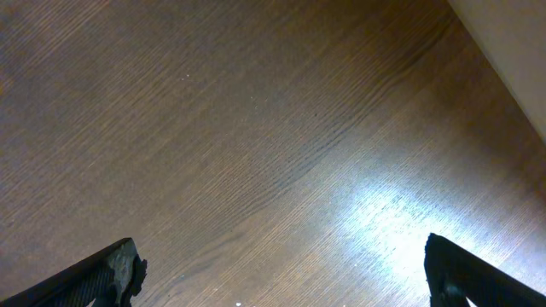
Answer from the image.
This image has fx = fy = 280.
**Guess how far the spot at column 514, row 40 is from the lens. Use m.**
Roughly 0.307 m

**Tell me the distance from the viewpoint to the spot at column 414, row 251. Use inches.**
Roughly 14.1 in

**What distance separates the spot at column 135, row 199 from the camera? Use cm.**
Roughly 30.2 cm

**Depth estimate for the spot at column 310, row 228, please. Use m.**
Roughly 0.334 m

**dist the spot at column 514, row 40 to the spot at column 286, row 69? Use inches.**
Roughly 10.1 in

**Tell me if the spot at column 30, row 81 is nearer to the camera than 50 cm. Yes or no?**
Yes

